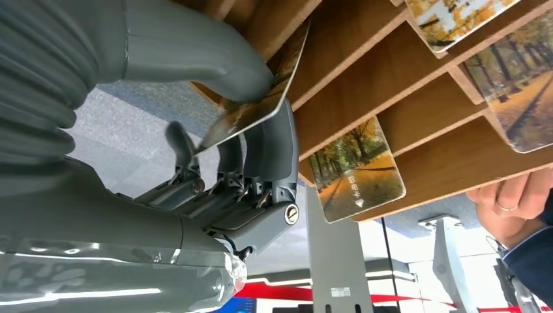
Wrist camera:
Input: So how far away from us is the point at (320, 174) in this picture? Answer in metres.
Output: 0.171
Input: distance from the point at (340, 145) to the point at (320, 174)? Answer in metres.
Output: 0.023
Input: How far apart are the point at (491, 29) and the point at (528, 184) in real space, point to point? Answer in metres.
Output: 0.345
Input: Give me the range from the camera to the point at (512, 186). Answer in metres.
Output: 0.331
Input: Could you estimate how far the point at (491, 29) is from the camera? Answer in metres.
Output: 0.087
Input: I want to know how far the point at (340, 145) is from the camera. Answer in metres.
Output: 0.159
Input: Judging from the image, how far is the point at (512, 186) from the point at (489, 36)? Answer in metres.
Output: 0.333
